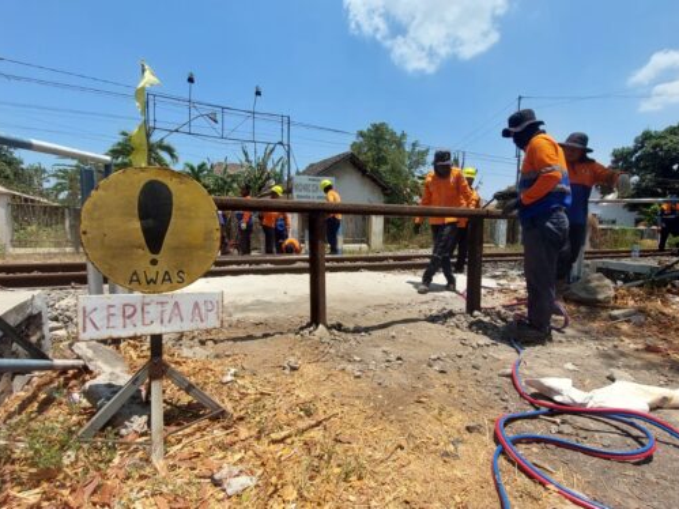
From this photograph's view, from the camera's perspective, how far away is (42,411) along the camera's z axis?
2.08m

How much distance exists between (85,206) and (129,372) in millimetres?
1274

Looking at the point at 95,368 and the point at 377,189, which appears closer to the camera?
the point at 95,368

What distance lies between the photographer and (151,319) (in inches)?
70.0

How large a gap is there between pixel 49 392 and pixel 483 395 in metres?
2.43

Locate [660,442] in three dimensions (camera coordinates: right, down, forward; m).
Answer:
(1.56, 0.91, 2.03)

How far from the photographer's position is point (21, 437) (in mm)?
1768

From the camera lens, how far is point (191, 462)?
1.70 metres

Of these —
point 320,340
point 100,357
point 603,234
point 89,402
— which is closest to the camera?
point 89,402

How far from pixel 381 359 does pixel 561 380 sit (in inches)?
43.2

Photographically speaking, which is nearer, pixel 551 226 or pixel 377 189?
pixel 551 226

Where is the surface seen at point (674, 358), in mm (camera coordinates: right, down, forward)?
(2603, 809, 3245)

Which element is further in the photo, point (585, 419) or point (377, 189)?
point (377, 189)

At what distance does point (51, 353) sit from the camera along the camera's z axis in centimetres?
287

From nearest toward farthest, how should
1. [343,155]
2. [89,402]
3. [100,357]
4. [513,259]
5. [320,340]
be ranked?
[89,402]
[100,357]
[320,340]
[513,259]
[343,155]

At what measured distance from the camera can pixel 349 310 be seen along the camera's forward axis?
14.0 ft

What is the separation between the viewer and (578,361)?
3.12 meters

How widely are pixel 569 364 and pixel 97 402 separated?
3.04 metres

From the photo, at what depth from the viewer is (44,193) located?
30.1m

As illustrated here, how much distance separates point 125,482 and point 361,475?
89 centimetres

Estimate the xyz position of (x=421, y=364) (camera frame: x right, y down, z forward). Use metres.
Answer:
(0.56, 0.75, 2.85)

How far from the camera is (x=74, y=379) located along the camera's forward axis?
7.93 feet

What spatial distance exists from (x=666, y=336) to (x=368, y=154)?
33445 mm
